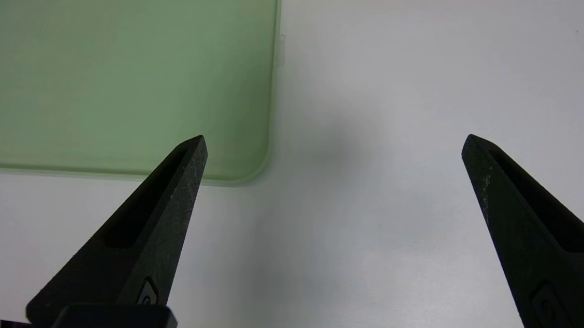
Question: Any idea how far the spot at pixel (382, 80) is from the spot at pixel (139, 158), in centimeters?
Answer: 23.4 cm

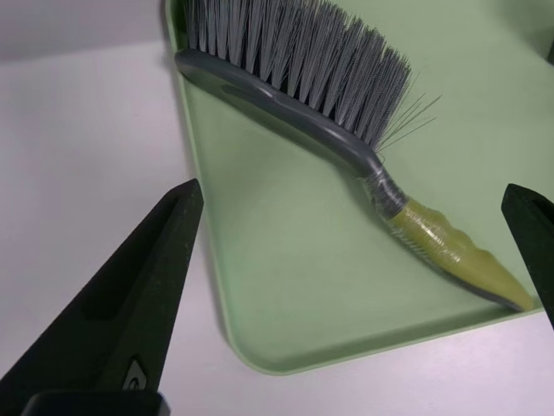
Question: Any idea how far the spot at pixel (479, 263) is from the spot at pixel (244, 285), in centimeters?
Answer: 14.9 cm

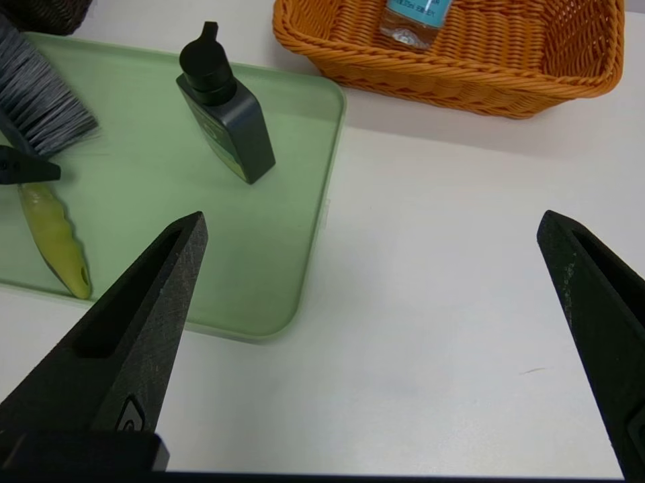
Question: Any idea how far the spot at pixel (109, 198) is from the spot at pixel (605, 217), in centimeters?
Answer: 46.5 cm

